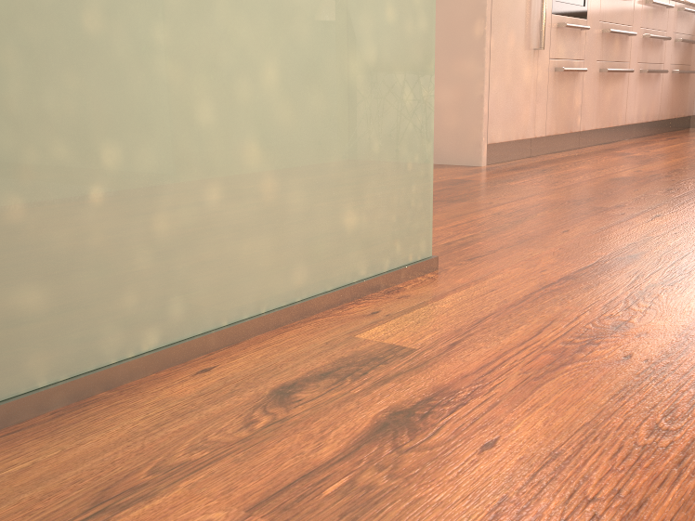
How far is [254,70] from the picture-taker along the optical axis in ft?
3.73

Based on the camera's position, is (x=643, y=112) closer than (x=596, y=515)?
No

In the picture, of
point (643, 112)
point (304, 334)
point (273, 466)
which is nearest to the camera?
point (273, 466)

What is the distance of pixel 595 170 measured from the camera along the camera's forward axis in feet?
11.1

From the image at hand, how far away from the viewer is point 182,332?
1.08 metres

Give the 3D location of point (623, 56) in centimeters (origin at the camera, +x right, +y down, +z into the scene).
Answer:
(163, -120, 490)

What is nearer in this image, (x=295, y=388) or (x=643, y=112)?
(x=295, y=388)

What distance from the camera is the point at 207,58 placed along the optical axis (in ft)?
3.49

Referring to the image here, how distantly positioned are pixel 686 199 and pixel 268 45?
1.79m

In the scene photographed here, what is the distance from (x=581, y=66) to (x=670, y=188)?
1.77 m

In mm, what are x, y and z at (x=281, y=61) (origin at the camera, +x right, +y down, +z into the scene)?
(-93, -280, 1180)

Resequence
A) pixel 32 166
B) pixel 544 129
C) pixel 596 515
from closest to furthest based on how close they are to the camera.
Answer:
pixel 596 515 → pixel 32 166 → pixel 544 129

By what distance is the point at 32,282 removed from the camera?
2.92 feet

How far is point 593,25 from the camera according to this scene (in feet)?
14.6

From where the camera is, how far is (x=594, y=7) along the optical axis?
4.42 meters

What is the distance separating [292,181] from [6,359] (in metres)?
0.50

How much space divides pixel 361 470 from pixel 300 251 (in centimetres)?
55

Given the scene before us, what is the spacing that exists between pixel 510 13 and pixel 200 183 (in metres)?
2.88

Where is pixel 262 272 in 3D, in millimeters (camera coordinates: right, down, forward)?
(-123, 18, 1193)

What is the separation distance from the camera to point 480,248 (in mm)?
1804

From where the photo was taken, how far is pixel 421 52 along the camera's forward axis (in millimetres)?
1477

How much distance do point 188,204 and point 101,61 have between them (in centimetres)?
21

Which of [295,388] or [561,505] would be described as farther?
[295,388]
